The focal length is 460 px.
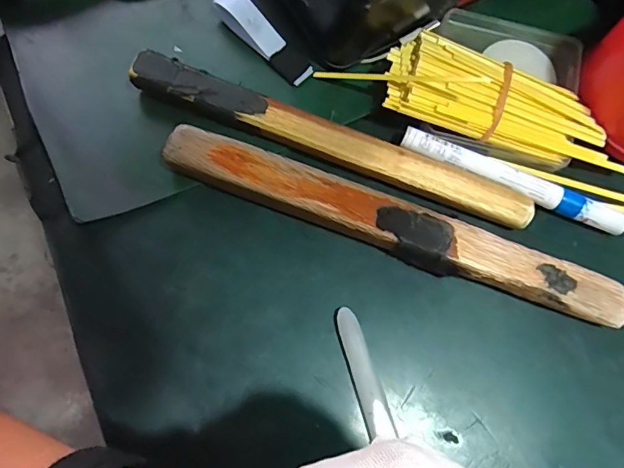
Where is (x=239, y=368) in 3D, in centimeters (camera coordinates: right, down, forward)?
(-4.1, 7.6, 25.7)

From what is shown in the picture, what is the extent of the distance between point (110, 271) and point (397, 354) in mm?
174

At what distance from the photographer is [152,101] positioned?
0.300m

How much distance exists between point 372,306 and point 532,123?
153mm

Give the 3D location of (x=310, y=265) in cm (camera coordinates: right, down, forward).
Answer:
(-0.2, 1.9, 27.8)

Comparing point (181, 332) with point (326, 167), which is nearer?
point (181, 332)

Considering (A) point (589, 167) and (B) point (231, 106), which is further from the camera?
(A) point (589, 167)

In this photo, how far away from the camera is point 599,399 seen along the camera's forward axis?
0.879 ft

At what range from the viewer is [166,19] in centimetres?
31.9

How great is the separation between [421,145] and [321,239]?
86 mm

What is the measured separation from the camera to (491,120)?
0.295m

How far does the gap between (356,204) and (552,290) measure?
11.9 centimetres

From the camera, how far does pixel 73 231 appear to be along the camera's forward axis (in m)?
0.263

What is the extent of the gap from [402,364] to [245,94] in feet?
0.617

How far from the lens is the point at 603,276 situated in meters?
0.276

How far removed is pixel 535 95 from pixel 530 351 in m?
0.158

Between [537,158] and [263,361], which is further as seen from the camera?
[537,158]

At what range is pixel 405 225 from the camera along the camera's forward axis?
0.880 feet

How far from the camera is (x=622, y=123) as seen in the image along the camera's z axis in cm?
31.0

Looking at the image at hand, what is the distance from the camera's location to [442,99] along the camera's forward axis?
291mm

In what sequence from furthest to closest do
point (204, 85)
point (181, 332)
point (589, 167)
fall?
point (589, 167) → point (204, 85) → point (181, 332)

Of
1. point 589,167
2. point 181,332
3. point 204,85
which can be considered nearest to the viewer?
point 181,332

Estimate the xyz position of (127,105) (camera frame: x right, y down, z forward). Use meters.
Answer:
(-0.123, -0.086, 0.297)
